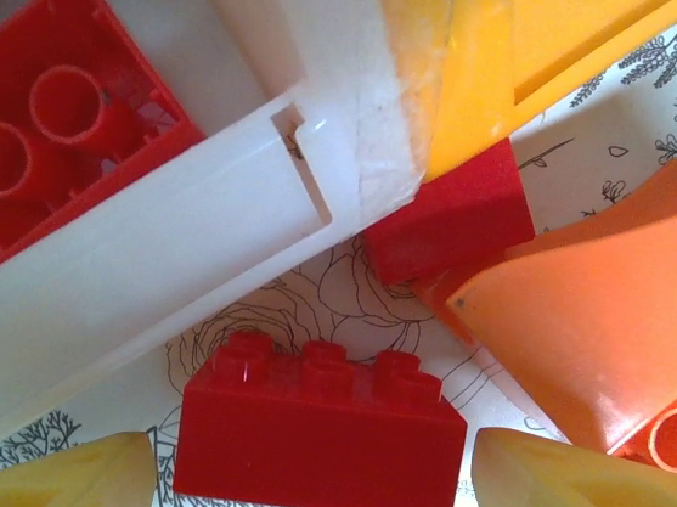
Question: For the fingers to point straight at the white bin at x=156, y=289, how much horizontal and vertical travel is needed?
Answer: left 2.5 cm, then up 3.8 cm

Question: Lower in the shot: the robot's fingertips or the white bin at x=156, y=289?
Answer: the robot's fingertips

